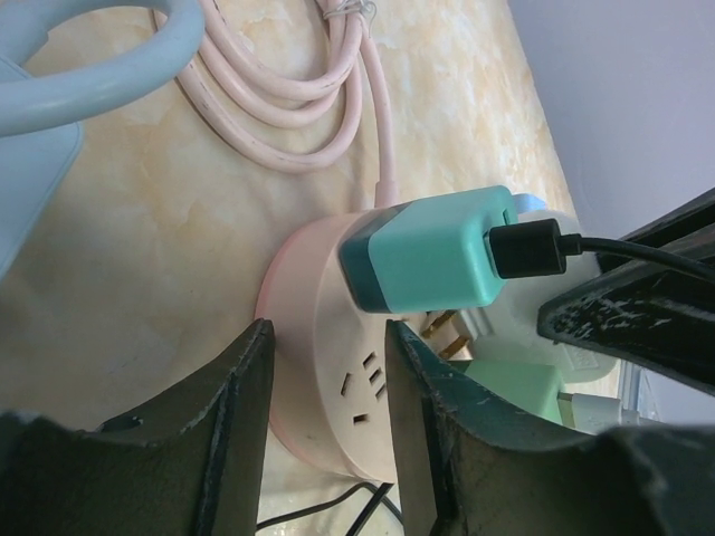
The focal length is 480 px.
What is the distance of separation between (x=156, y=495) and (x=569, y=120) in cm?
54.9

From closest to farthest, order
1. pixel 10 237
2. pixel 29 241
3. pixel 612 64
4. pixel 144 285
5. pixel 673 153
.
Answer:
pixel 10 237 < pixel 29 241 < pixel 144 285 < pixel 612 64 < pixel 673 153

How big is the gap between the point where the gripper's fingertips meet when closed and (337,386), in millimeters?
18

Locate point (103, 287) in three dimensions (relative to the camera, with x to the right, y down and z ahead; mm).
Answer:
(-68, 5, 124)

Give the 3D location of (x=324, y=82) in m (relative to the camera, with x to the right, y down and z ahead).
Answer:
(-0.014, -0.076, 0.197)

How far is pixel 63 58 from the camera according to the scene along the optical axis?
0.398 feet

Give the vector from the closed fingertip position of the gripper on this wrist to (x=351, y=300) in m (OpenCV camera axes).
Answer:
(0.007, -0.009, 0.010)

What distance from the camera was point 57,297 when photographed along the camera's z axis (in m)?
0.115

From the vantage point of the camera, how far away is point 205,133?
0.511 ft

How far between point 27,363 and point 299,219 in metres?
0.104

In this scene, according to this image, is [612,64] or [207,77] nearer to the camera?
[207,77]

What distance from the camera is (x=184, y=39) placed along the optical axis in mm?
87

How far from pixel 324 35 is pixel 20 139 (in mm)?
155

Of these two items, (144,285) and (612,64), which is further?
(612,64)

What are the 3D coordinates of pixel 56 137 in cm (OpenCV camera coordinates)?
(-6.1, -2.6, 9.3)

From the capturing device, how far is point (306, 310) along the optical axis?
0.149 meters

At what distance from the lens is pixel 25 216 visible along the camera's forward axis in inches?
3.45

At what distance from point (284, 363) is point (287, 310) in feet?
0.055

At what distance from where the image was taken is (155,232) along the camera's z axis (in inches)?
5.42

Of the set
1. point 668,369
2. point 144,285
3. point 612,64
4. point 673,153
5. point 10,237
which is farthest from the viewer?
point 673,153

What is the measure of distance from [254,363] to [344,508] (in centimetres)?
11.2

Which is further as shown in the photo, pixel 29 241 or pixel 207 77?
pixel 207 77

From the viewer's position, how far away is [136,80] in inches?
3.09

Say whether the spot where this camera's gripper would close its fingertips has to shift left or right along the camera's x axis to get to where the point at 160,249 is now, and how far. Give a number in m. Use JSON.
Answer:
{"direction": "left", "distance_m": 0.049}

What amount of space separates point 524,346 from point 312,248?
0.294ft

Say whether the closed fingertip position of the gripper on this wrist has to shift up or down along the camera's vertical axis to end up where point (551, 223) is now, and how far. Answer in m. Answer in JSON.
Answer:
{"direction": "up", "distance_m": 0.031}

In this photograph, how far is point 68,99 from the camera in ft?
0.233
